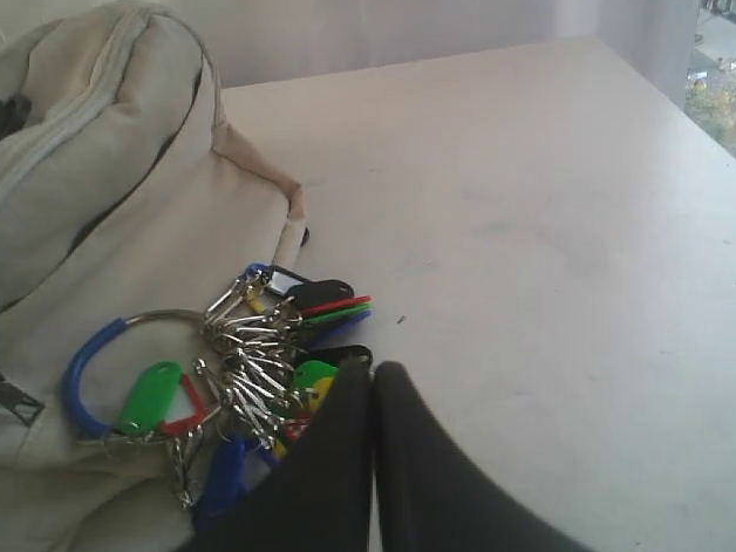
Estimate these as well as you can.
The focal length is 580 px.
How far is the surface at column 291, row 92 located from the key tags seen at column 251, row 370? Roughly is fine.
Between the surface at column 291, row 92 and the key tags seen at column 251, row 370, the distance is 46cm.

how far is it the surface at column 676, row 77 to the surface at column 134, row 383
Roughly is fine.
The distance of the surface at column 676, row 77 from the surface at column 134, row 383 is about 79cm.

What's the distance to the key tags seen at column 251, row 370 from the camera position? Roughly is fine.
Along the camera's viewing axis, the key tags seen at column 251, row 370 is 31cm out.

Please give distance of the surface at column 731, row 236 from the surface at column 730, row 488. Roughly is fine.
As the crow flies, the surface at column 731, row 236 to the surface at column 730, row 488 is 19cm.

What's the depth to the surface at column 731, row 236? Roughly is fine.
From the lens, the surface at column 731, row 236 is about 38cm away.

Please report the distance between the lens and the surface at column 437, row 233. Roughly is fine.
The camera is separated from the surface at column 437, row 233 by 42cm.

Give me the depth of the surface at column 730, row 488. Roughly is fine.
The surface at column 730, row 488 appears at a camera distance of 25cm.

Guess how far the surface at column 134, row 383 is from the lens. Roughly is fine.
Looking through the camera, the surface at column 134, row 383 is about 30cm away.

